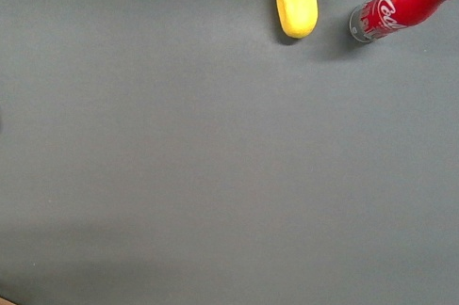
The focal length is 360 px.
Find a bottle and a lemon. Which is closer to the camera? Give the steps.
Bottle: pixel (402, 7), depth ≈ 38.7 cm
Lemon: pixel (296, 4), depth ≈ 44.9 cm
Compare the depths: 38.7 < 44.9
Closer to the camera: bottle
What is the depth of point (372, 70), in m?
0.518
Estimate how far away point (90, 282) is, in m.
0.598
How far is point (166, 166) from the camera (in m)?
0.551
